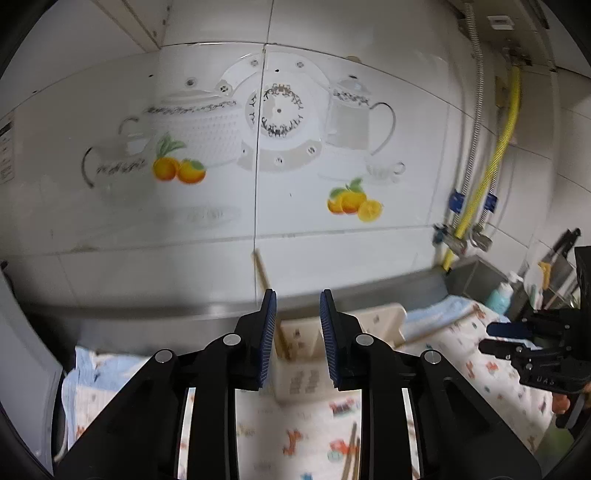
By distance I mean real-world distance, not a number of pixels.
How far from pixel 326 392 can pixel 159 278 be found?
295 millimetres

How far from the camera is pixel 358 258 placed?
1.245 ft

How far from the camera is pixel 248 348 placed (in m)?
0.075

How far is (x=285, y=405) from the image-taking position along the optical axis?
0.932 ft

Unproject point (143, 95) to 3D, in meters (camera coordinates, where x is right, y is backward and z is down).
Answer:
(-0.172, -0.172, -0.161)

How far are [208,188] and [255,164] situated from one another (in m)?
0.062

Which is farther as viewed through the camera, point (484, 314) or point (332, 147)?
point (484, 314)

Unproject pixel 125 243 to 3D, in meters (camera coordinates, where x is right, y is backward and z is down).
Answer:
(-0.231, -0.240, 0.006)

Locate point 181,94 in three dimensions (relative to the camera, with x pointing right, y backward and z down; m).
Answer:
(-0.128, -0.189, -0.159)

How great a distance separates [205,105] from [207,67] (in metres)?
0.048

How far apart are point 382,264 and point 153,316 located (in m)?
0.406

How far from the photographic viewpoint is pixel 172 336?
294 millimetres

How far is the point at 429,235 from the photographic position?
42.2 cm

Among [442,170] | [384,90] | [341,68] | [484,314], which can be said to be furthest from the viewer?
[484,314]

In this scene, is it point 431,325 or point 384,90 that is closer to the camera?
point 384,90

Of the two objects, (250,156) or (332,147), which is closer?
(250,156)

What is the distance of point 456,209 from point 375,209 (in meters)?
0.195

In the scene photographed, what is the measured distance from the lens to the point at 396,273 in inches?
17.27

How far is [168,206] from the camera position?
24.3 cm

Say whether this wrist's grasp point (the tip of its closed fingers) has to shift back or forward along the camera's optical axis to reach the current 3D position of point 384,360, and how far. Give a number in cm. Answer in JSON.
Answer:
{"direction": "back", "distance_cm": 6.8}

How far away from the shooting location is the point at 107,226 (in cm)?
22.1

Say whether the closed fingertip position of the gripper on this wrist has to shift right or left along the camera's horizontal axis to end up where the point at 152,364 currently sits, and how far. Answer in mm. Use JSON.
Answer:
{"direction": "left", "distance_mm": 50}

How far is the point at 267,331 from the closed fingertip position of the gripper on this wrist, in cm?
4.3

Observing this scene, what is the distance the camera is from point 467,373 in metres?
0.308

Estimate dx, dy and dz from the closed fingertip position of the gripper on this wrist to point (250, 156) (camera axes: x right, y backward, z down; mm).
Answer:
(-55, -120, -132)

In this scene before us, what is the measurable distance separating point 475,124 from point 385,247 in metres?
0.301

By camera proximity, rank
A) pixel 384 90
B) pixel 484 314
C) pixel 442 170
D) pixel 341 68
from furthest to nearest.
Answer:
pixel 484 314 > pixel 442 170 > pixel 384 90 > pixel 341 68
